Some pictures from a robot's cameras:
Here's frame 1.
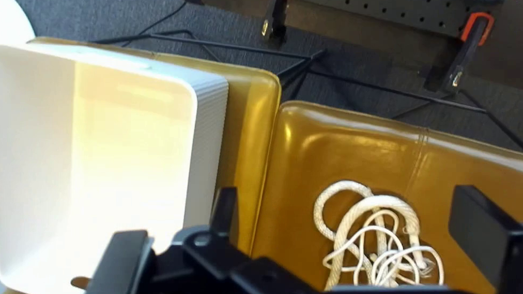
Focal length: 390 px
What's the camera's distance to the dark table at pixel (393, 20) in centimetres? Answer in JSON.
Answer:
{"result_cm": 53.7}
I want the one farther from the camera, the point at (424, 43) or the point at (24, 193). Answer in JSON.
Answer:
{"result": "point at (24, 193)"}
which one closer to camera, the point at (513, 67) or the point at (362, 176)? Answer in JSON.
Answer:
{"result": "point at (513, 67)"}
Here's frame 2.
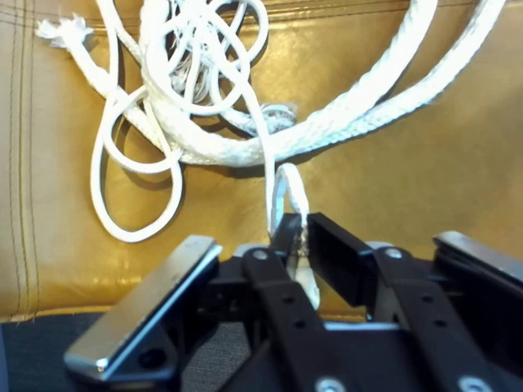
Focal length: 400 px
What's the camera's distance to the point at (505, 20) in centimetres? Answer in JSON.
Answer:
{"result_cm": 28.5}
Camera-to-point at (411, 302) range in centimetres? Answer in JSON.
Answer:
{"result_cm": 9.7}
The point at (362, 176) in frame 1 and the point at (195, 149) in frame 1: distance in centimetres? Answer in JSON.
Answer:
{"result_cm": 27.2}
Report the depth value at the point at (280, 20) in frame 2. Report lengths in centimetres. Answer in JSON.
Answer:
{"result_cm": 29.2}
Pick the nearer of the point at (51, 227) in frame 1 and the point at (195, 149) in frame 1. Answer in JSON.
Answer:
{"result": "point at (195, 149) in frame 1"}
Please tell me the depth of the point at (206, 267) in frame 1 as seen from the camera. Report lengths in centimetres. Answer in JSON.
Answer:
{"result_cm": 10.3}
